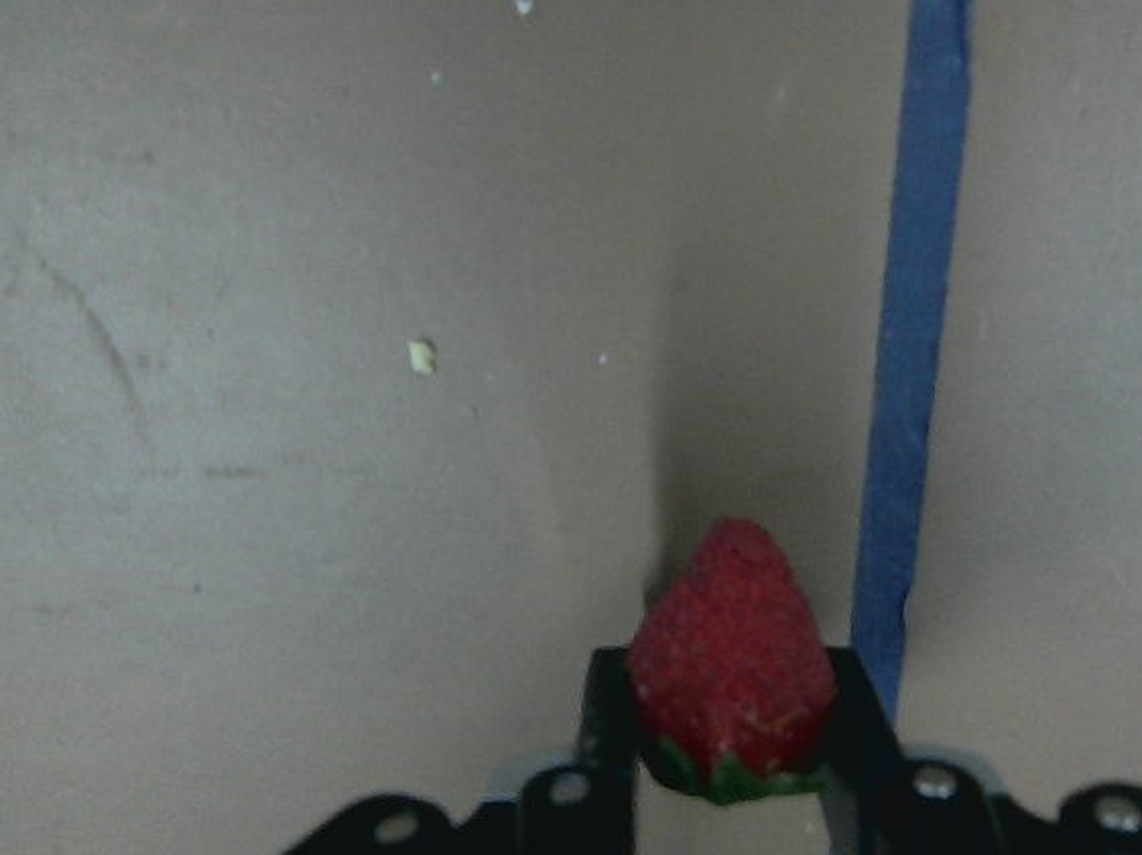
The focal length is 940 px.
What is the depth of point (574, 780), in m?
0.114
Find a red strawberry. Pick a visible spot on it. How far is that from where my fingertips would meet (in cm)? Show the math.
Where the fingertips would meet: pixel (724, 710), depth: about 16.0 cm
Red strawberry: pixel (734, 681), depth: about 12.8 cm
Forward = object depth - fingertip depth = 12.8 - 16.0 = -3.2 cm
Right of the fingertips: about -0.1 cm
Down from the fingertips: about -1.6 cm
Total distance = sqrt(forward^2 + right^2 + down^2) = sqrt((-3.2)^2 + (-0.1)^2 + (-1.6)^2) = 3.6 cm
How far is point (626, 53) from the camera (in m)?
0.131
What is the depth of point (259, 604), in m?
0.155
